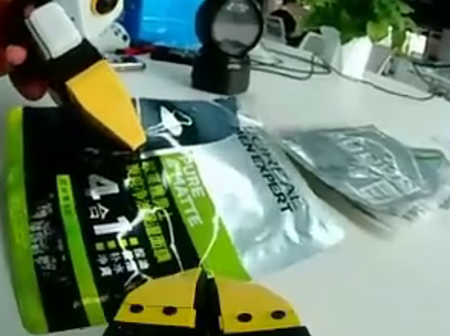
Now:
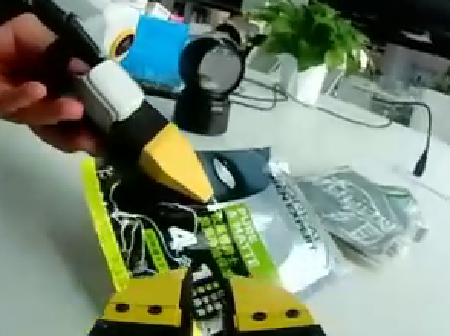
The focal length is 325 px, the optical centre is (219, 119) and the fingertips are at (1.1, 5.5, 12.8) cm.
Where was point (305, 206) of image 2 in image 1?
[279, 160]
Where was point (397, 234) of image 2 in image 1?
[420, 197]
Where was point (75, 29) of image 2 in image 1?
out of view
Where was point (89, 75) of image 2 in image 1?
[31, 17]
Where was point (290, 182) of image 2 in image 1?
[261, 134]
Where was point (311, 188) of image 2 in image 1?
[322, 142]
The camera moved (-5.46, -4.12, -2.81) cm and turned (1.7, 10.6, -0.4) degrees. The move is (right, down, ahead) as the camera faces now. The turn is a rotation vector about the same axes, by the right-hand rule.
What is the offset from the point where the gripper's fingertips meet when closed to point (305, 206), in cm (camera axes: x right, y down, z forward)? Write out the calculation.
Match in image 1: (279, 160)
Lens distortion: small
Corrected for the turn = (279, 160) rotated by (-1.7, -10.6, 0.4) degrees = (218, 169)
Shift in x = 218 - 305 = -87 px
Pixels from centre = 218 - 219 = -1 px
Depth = (focal length * move right - pixels from centre * move ahead) / shift = (325 * (-5.46) - (-1) * (-2.81)) / (-87) = (-1774.5 - 2.81) / (-87) = -1777.31 / (-87) = 20.4 cm
Right of the camera ~ 5.6 cm
Down from the camera ~ 5.8 cm
Offset = (right, down, depth) - fingertips = (5.6, 5.8, 20.4) - (1.1, 5.5, 12.8) = (4.5, 0.3, 7.6) cm
Would closing now pinch that exact spot? no
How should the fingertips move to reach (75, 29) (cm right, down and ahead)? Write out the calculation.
Match in image 1: out of view, so can't triangulate
Depth ~ 17.7 cm
Right of the camera ~ -8.7 cm
Down from the camera ~ -5.4 cm
Offset = (right, down, depth) - fingertips = (-8.7, -5.4, 17.7) - (1.1, 5.5, 12.8) = (-9.8, -10.9, 4.9) cm
Would closing now pinch that exact spot? no
